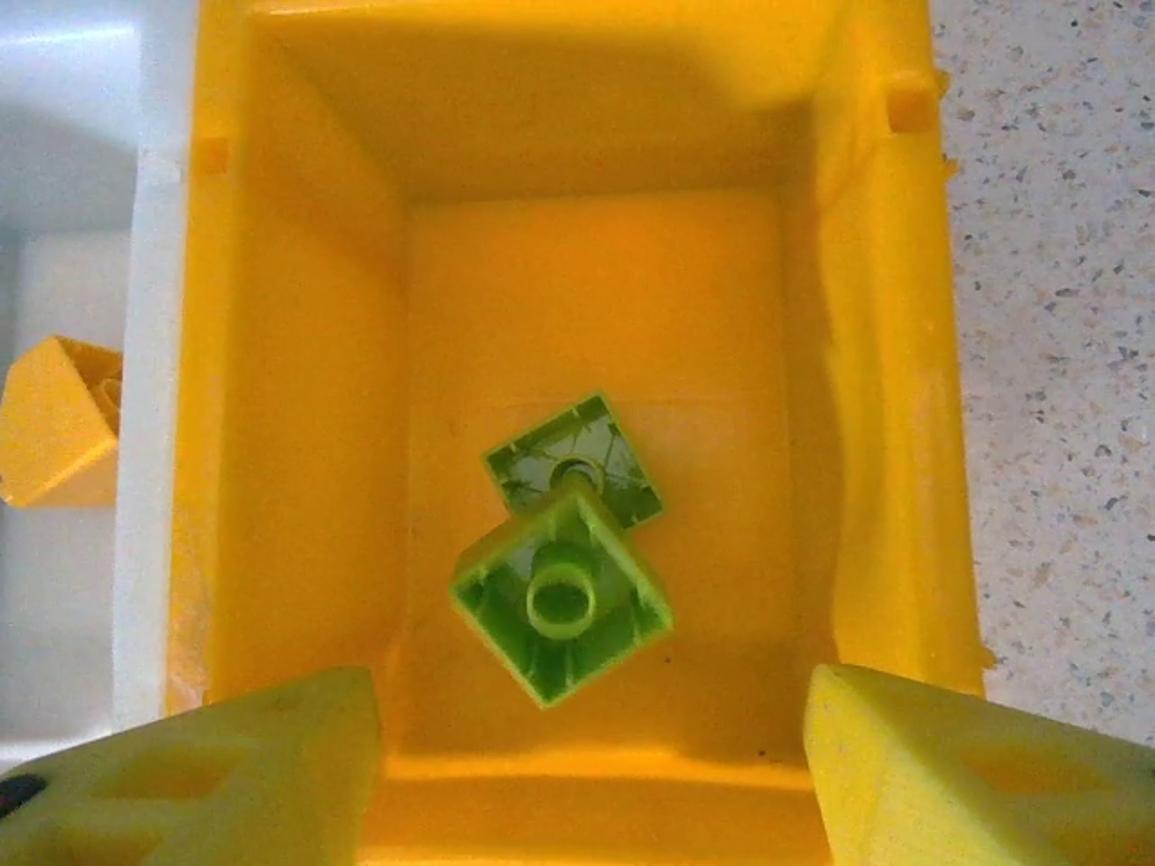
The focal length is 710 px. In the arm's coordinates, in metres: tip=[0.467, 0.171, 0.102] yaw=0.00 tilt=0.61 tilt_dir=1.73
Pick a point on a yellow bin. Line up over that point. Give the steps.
Yellow bin: pixel (475, 215)
Going straight down, the gripper lands at: (616, 646)
Error right in the picture ≈ -0.038 m
Error up in the picture ≈ 0.107 m
Picture right, in the arm's axes = (cos(yaw), sin(yaw)) = (cos(0.00), sin(0.00)) = (1.000, 0.000)
Picture up, in the arm's axes = (-sin(yaw), cos(yaw)) = (0.000, 1.000)
Move = error right × picture right + error up × picture up = -0.038 × (1.000, 0.000) + 0.107 × (0.000, 1.000) = (-0.038, 0.107) m
New position = tip + move = (0.467, 0.171) + (-0.038, 0.107) = (0.429, 0.278) m
Length of the move = √((-0.038)² + 0.107²) = 0.114 m
Already lined up (within 0.02 m)? 0.114 ≥ 0.02, so no
